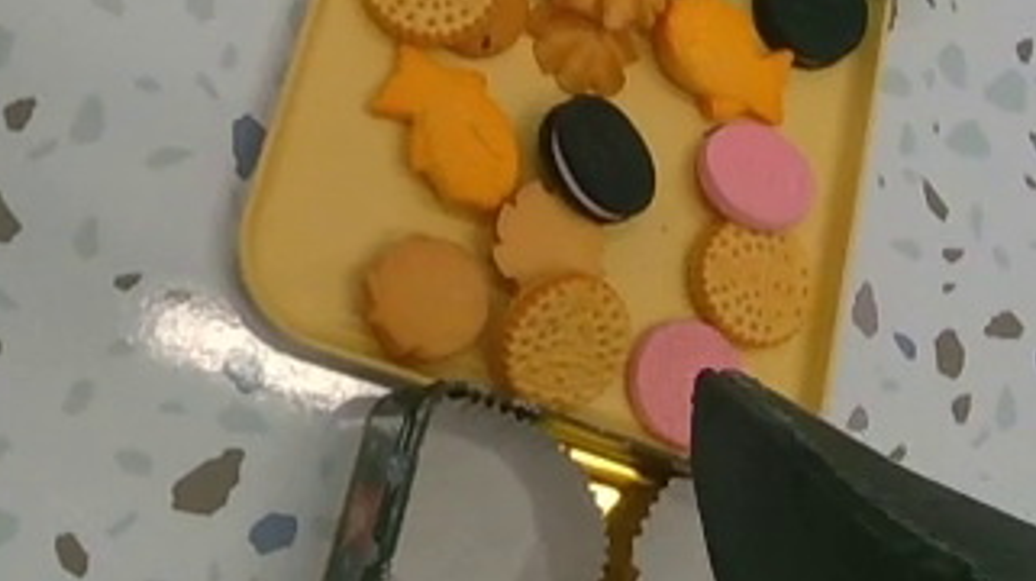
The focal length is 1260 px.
Input: To slide the pink cookie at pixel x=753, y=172 toward the centre of the photo, which side of it should I push, left or right?
Output: right
Input: If someone blew on the pink cookie from the side facing the middle of the photo, which way would it drift in the image, right or left?
Output: right
